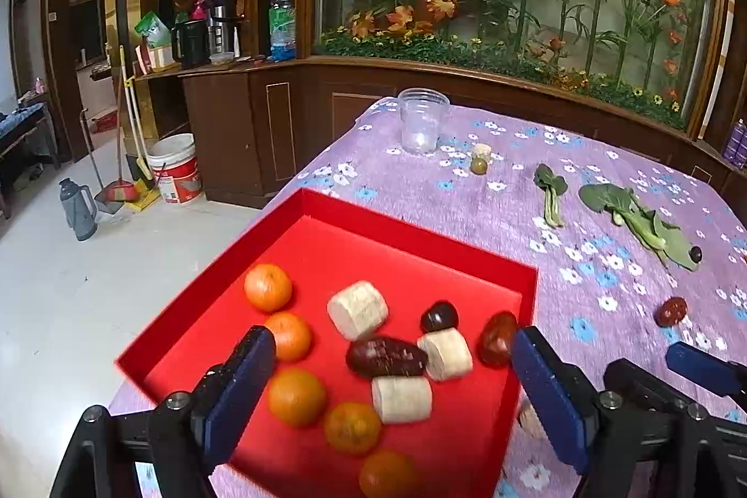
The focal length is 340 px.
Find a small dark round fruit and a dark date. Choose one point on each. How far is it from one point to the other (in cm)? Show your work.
Small dark round fruit: at (440, 317), depth ≈ 23.2 cm
Dark date: at (386, 357), depth ≈ 19.5 cm
Difference in the image plane ≈ 4.0 cm
Depth difference = 23.2 − 19.5 = 3.7 cm
Total distance = √(difference in the image plane² + depth difference²) = √(4.0² + 3.7²) = 5.4 cm
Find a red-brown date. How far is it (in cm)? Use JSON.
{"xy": [498, 337], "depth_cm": 21.6}
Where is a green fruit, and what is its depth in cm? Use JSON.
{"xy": [479, 165], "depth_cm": 45.0}
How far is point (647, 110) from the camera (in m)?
1.084
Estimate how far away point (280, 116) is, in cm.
138.3
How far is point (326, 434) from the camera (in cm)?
16.1
